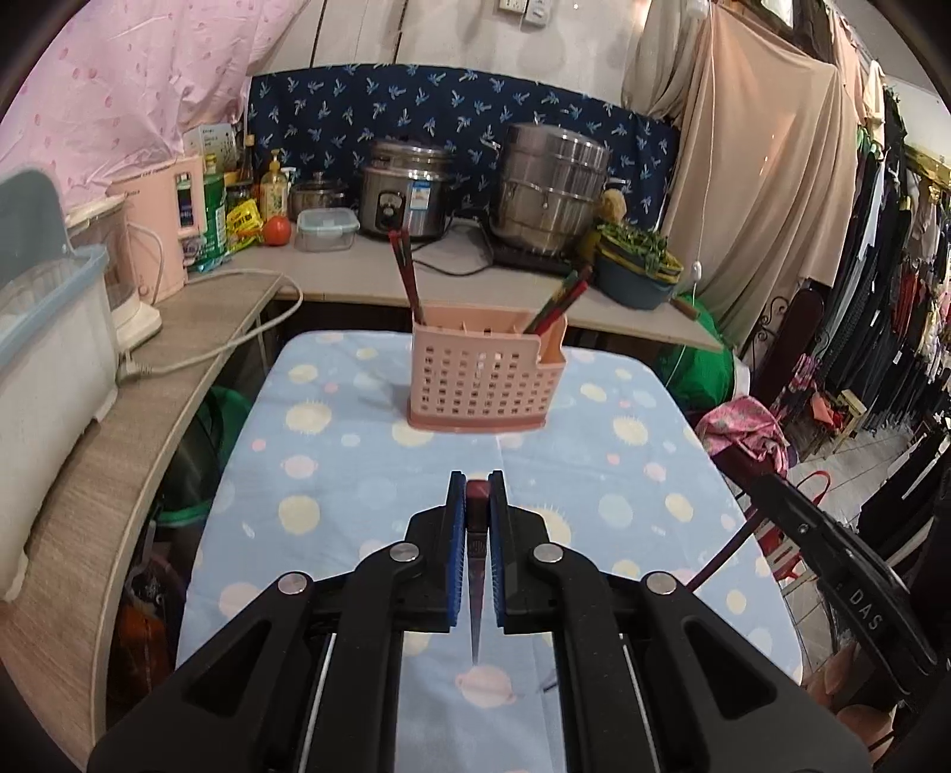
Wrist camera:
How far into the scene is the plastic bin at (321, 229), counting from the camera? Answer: 719 mm
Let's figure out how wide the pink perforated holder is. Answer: 180 mm
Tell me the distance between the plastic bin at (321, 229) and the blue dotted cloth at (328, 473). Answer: 596 mm
